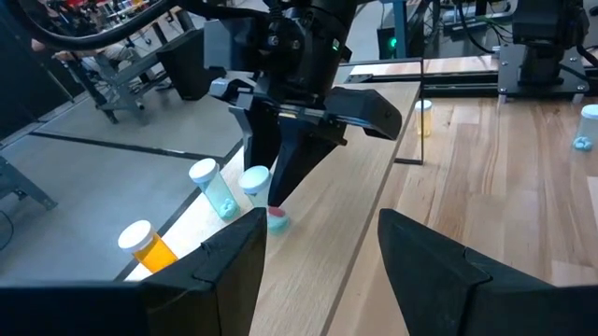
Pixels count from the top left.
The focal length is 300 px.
Q1. 60 millimeters of clearance, enough for the white cap at (x=254, y=180)?
A1. yes

Q2. Let me know the depth of the yellow bottle at (x=140, y=241). (Unit: millimeters)
A2. about 226 millimeters

Q3. What's the range from the camera to the white cap at (x=254, y=180)? (Unit: millimeters)
A3. about 243 millimeters

Q4. what is distance between the white cap at (x=254, y=180) and the yellow bottle at (x=140, y=241)
(Unit: millimeters)
A4. about 96 millimeters

